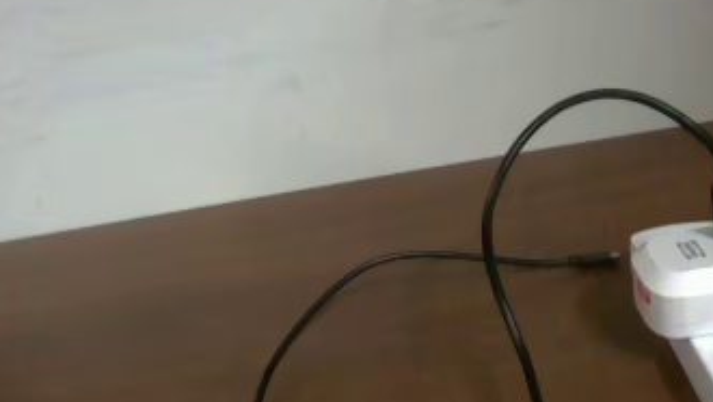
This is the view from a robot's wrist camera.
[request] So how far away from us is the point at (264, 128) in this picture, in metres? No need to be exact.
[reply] approx. 0.62 m
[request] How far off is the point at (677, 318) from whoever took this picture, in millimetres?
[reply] approx. 321 mm
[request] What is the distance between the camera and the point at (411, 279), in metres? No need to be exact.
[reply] approx. 0.47 m
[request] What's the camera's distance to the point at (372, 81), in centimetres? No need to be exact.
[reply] approx. 60 cm
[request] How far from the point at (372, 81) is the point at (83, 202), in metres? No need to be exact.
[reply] approx. 0.29 m
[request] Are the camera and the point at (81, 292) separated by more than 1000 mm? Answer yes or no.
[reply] no
